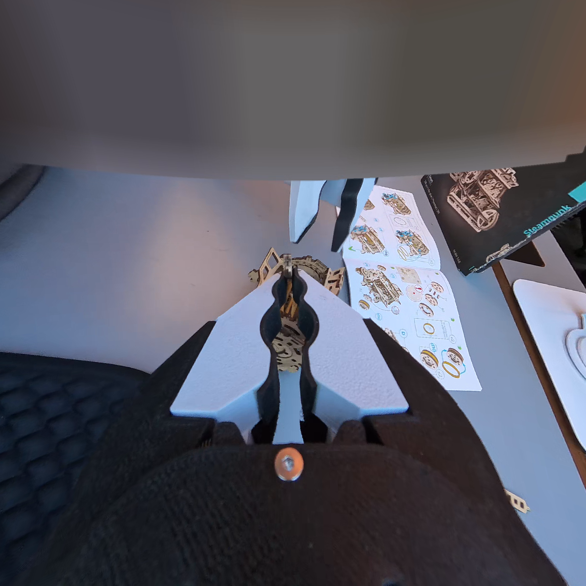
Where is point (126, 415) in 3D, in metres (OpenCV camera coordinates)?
(-0.043, 0.031, 0.063)

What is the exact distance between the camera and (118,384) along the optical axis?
6.85 inches

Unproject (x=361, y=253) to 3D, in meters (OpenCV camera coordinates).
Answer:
(0.086, -0.050, 0.312)

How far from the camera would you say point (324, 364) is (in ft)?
0.252

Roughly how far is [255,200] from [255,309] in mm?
250

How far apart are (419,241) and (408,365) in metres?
0.314

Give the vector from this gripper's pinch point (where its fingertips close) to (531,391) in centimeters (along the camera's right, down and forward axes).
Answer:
(26.8, 12.4, 12.2)

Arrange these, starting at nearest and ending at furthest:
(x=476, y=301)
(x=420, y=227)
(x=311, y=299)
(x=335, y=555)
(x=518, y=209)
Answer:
(x=335, y=555) → (x=311, y=299) → (x=518, y=209) → (x=476, y=301) → (x=420, y=227)

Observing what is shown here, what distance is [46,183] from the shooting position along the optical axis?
0.843 feet

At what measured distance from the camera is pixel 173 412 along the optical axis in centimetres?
6.4

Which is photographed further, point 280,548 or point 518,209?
point 518,209

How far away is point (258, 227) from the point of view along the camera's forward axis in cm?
29.6

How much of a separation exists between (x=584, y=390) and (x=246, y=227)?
442 millimetres

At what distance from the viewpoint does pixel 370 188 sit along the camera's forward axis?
0.213 m

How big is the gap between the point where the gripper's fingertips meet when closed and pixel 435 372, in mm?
209

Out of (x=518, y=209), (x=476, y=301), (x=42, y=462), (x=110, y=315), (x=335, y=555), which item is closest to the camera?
(x=335, y=555)

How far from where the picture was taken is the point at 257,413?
0.072m

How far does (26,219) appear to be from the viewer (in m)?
0.233

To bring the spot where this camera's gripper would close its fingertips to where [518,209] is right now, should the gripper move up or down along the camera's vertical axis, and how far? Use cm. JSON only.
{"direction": "up", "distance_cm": 7.9}

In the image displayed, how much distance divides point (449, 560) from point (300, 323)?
0.078 meters

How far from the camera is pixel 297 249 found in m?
0.294

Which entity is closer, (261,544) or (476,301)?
(261,544)

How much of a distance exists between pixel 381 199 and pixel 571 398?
335 mm

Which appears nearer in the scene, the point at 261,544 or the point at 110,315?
the point at 261,544

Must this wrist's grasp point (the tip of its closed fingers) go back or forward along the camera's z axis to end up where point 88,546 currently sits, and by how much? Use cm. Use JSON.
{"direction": "back", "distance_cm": 11.3}

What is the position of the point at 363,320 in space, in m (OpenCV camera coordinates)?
(0.028, 0.011, 0.095)

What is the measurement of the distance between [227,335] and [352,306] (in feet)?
0.662
